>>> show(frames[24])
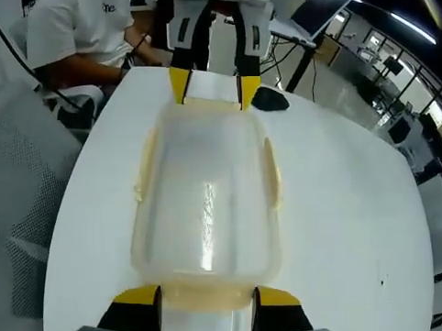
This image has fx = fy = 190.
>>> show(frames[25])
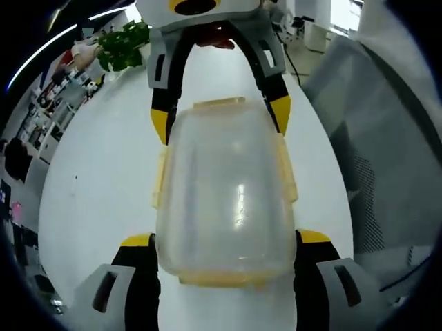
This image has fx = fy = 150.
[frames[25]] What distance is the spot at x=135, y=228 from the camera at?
Around 17.7 cm.
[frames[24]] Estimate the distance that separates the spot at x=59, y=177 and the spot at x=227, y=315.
Looks like 30.8 cm.
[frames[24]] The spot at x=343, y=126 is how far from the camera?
The camera is 49.4 cm from the spot at x=343, y=126.
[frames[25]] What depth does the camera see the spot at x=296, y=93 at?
Looks like 26.4 cm.
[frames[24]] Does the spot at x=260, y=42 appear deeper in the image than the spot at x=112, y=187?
No
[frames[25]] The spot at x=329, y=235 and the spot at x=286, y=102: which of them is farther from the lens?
My answer is the spot at x=329, y=235.
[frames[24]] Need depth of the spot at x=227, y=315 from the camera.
17.6 cm, roughly.
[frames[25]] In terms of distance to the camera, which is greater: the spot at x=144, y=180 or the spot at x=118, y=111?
The spot at x=118, y=111 is the farther one.
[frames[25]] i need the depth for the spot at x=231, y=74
32.5 cm.
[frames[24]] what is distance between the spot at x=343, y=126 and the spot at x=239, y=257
Straight line: 50.6 cm.
